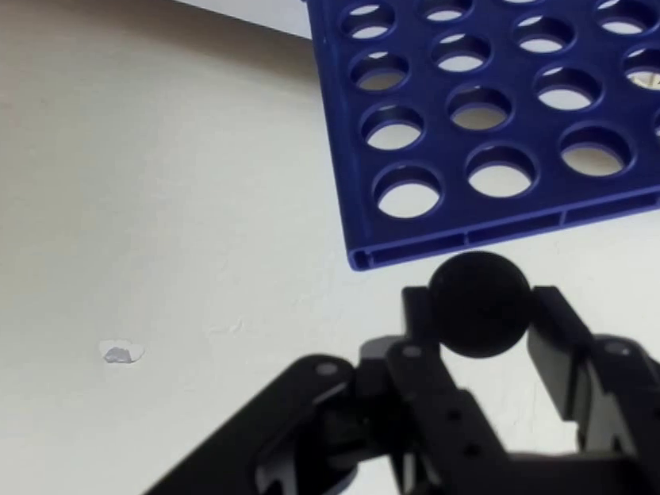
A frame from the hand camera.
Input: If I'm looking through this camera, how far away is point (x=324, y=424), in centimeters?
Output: 11.1 cm
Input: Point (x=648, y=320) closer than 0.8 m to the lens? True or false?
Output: True
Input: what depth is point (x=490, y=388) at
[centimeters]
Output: 41.2 cm
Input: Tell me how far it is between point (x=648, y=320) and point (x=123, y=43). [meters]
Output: 0.517 m
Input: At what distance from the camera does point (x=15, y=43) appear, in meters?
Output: 0.381 m
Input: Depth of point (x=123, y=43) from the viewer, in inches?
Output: 16.4 in
